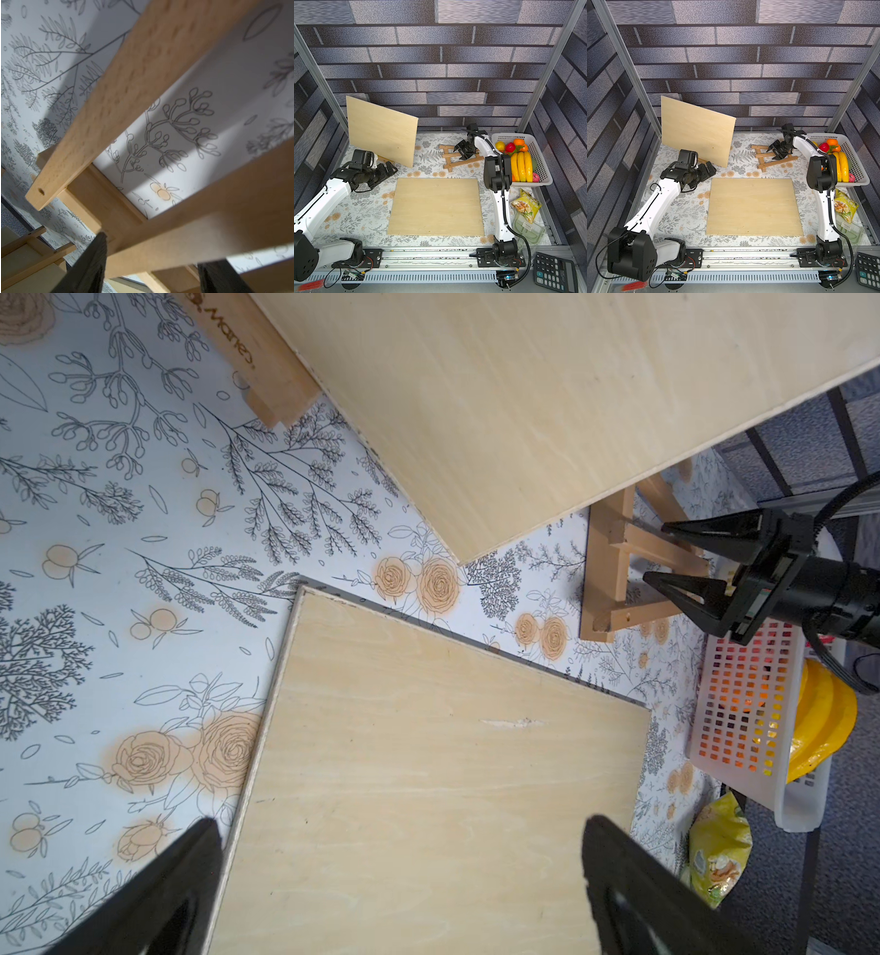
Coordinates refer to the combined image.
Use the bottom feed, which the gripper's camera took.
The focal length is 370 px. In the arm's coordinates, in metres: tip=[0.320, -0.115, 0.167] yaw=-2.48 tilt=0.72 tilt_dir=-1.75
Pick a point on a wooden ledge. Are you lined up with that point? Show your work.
Wooden ledge: pixel (264, 369)
Where the gripper would land, going straight down: (261, 711)
Error right in the image: about -0.011 m
Error up in the image: about 0.153 m
Image right, in the arm's axes = (cos(yaw), sin(yaw)) = (cos(-2.48), sin(-2.48)) = (-0.789, -0.614)
Image up, in the arm's axes = (-sin(yaw), cos(yaw)) = (0.614, -0.789)
Move = error right * image right + error up * image up = -0.011 * (-0.789, -0.614) + 0.153 * (0.614, -0.789) = (0.103, -0.114) m
Target = tip + move = (0.320, -0.115) + (0.103, -0.114) = (0.423, -0.229) m
Length of the move = sqrt(0.103^2 + (-0.114)^2) = 0.154 m
Lined up (within 0.02 m)? 0.154 >= 0.02, so no
